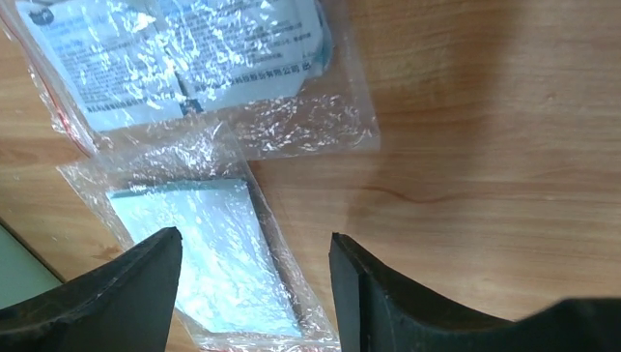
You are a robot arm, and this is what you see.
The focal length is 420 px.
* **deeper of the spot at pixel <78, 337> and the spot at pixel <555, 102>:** The spot at pixel <555, 102>.
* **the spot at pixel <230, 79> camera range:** 12.8 cm.
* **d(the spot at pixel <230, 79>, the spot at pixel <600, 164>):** 10.8 cm.
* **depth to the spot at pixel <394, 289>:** 9.0 cm.
